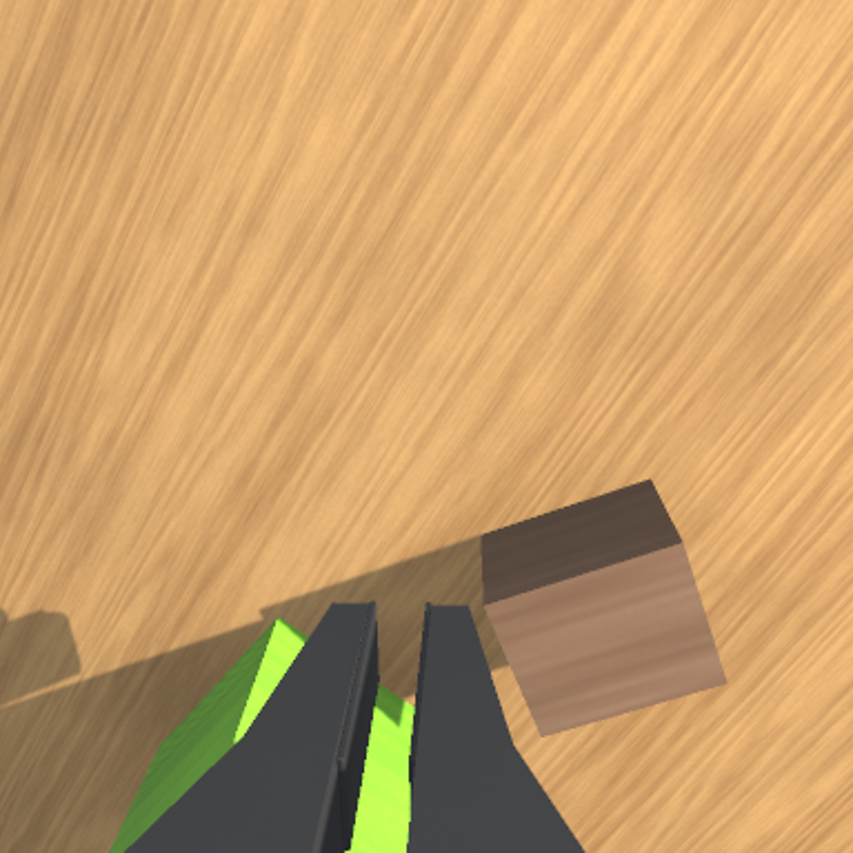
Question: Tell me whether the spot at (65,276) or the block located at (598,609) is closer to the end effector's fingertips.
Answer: the block located at (598,609)

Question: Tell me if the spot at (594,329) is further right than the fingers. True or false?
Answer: true

